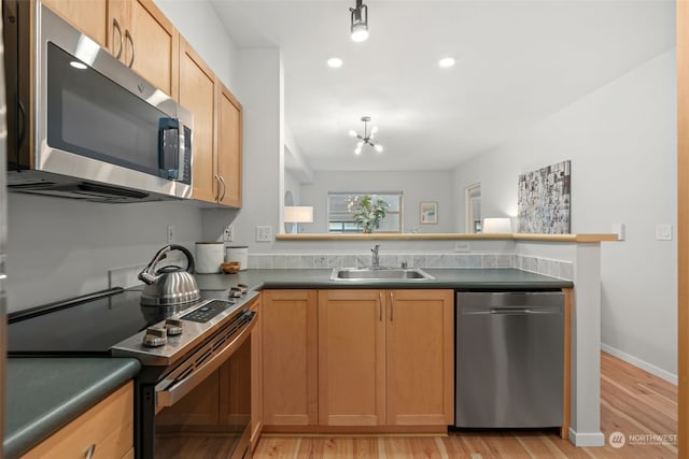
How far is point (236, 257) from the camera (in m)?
2.410
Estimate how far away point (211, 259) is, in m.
2.262
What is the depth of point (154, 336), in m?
0.904
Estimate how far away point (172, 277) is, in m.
1.369
